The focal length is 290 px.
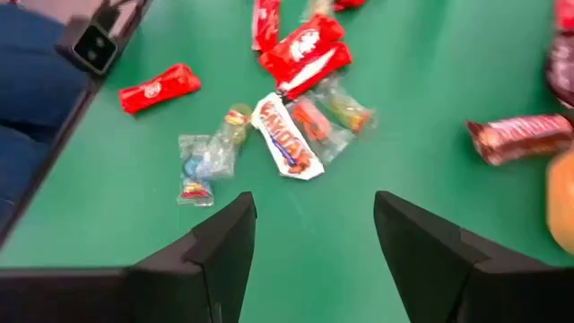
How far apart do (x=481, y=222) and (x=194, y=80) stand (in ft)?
1.041

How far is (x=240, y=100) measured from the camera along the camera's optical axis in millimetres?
318

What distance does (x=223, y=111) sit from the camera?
316 mm

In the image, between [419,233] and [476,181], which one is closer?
[419,233]

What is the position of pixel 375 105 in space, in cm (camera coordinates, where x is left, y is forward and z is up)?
(-9.3, 30.0, 5.7)

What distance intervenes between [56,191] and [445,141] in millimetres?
402

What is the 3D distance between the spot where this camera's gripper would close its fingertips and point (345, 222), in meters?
0.167

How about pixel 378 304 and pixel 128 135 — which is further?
pixel 128 135

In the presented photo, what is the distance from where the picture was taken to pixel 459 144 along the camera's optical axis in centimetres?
27.8

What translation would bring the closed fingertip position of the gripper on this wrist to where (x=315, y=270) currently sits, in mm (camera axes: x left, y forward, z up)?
(-16, 146, -78)

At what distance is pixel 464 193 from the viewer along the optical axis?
0.263m

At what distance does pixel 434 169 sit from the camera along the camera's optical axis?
272mm

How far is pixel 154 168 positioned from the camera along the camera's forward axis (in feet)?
0.993

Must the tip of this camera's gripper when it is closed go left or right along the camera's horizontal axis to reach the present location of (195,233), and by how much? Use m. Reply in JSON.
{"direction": "left", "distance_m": 0.033}

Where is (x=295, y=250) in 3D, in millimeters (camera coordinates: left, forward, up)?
(-9, 262, -81)

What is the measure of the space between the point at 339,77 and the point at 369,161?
3.88 inches

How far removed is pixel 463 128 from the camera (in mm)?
282

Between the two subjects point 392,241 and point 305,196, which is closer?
point 392,241

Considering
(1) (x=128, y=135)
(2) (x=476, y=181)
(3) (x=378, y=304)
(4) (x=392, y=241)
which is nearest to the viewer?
(4) (x=392, y=241)

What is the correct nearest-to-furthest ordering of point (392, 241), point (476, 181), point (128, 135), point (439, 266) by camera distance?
point (439, 266) < point (392, 241) < point (476, 181) < point (128, 135)

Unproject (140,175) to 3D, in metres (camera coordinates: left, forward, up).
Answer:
(0.151, 0.302, -0.015)

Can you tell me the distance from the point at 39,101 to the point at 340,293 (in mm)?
513

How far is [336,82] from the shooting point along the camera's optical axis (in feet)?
1.004

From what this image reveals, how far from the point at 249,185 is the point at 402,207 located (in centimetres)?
21.1

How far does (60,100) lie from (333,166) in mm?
449

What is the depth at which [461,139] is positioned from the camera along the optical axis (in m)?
0.279

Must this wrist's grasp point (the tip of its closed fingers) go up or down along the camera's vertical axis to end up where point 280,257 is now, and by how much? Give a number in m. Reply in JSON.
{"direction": "down", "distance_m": 0.069}
